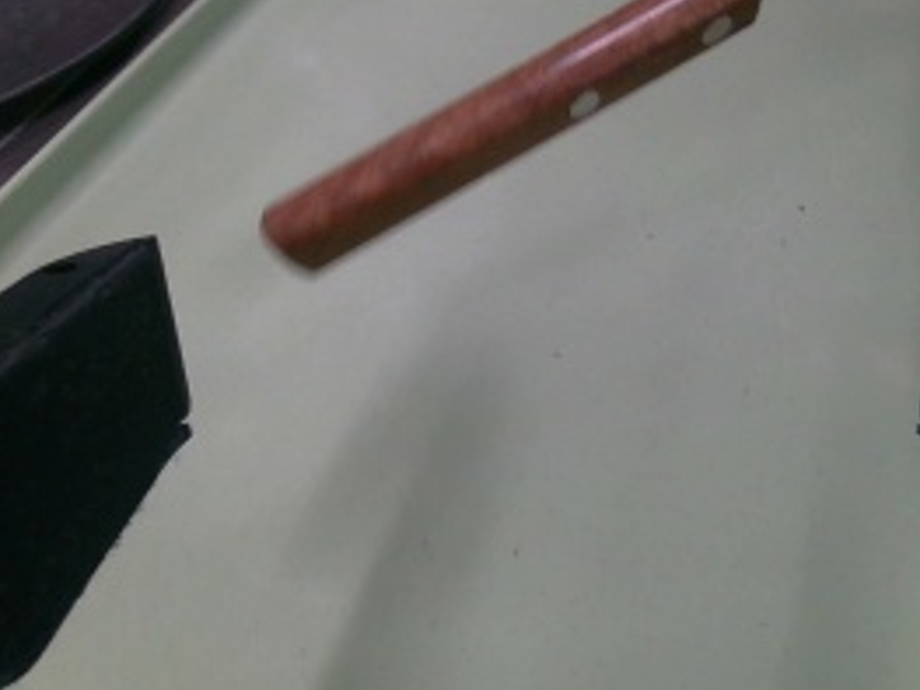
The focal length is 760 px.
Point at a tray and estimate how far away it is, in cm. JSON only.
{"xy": [557, 520], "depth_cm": 18.4}
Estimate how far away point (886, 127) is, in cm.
26.3
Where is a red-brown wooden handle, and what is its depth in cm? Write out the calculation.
Position in the image: (655, 33)
Edges: (502, 78), (539, 142)
Size in the image = sqrt((539 - 502)**2 + (142 - 78)**2) = 74 px
Physical size ~ 1.3 cm
Distance = focal length * physical size / size in the image = 760 * 1.3 / 74 = 13.4 cm
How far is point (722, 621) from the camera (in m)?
0.177
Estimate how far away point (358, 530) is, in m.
0.176
